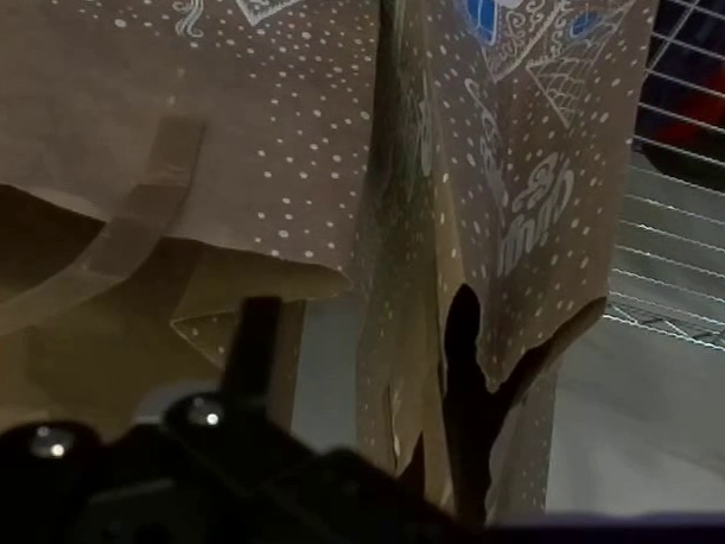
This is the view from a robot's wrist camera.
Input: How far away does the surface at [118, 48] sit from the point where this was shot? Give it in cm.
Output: 41.1 cm.
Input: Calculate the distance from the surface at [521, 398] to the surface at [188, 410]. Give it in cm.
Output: 25.2 cm.
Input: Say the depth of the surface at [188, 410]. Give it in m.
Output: 0.116 m.
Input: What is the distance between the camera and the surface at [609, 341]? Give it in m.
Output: 1.084 m.
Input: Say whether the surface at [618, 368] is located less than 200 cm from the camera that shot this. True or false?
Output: True.
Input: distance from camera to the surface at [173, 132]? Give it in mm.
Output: 378 mm.
